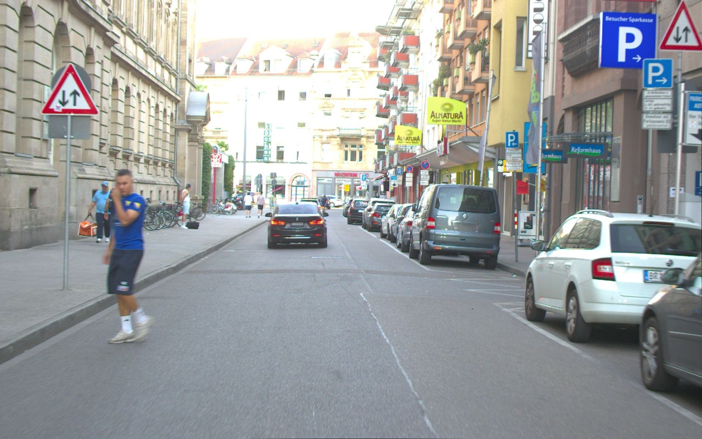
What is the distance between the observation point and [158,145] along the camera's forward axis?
59.6m

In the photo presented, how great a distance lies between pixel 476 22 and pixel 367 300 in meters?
43.0

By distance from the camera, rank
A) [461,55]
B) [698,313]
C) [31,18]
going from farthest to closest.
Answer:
1. [461,55]
2. [31,18]
3. [698,313]

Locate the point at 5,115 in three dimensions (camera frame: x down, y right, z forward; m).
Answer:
(-2.16, -7.53, 27.48)

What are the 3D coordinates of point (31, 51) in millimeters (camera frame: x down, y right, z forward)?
(-3956, -7724, 30534)

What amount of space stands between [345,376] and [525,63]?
34.4 metres

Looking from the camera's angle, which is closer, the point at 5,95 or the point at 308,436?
the point at 308,436

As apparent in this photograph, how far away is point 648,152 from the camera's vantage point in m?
29.3

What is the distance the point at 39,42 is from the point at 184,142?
39.6m

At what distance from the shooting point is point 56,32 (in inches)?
1250

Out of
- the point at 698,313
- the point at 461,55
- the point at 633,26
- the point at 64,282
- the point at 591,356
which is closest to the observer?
the point at 698,313

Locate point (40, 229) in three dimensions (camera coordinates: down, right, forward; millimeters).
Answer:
(327, -7199, 29300)

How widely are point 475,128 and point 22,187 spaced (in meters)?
32.6

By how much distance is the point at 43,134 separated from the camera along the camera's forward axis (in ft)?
101

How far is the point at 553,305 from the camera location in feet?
50.7

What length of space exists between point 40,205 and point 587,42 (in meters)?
14.7

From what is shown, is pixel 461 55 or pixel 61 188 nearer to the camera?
pixel 61 188

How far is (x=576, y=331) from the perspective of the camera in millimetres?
14307

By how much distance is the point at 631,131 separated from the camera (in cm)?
2975

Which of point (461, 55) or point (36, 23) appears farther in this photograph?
point (461, 55)

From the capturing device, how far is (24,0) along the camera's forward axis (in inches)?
1112

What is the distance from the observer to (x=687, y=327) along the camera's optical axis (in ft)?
31.5

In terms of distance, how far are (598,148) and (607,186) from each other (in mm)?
2717
